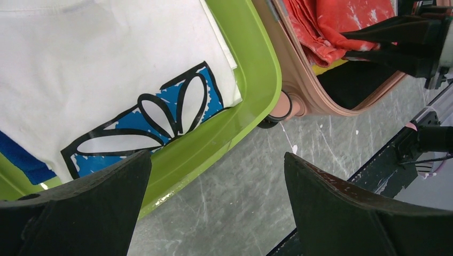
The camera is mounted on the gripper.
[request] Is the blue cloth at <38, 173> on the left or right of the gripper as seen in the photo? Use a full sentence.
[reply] From the hand's current position, the blue cloth at <38, 173> is to the left.
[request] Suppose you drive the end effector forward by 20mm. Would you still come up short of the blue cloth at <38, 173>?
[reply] Yes
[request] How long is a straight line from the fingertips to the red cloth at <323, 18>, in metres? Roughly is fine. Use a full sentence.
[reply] The red cloth at <323, 18> sits 0.30m from the gripper's fingertips.
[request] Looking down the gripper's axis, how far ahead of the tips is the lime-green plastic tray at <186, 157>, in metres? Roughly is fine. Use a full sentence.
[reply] The axial distance from the jaws to the lime-green plastic tray at <186, 157> is 0.08m.
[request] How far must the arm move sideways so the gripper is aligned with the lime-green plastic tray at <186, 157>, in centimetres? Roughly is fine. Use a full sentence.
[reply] The arm's lateral step to align the jaws with the lime-green plastic tray at <186, 157> is 5cm to the left.
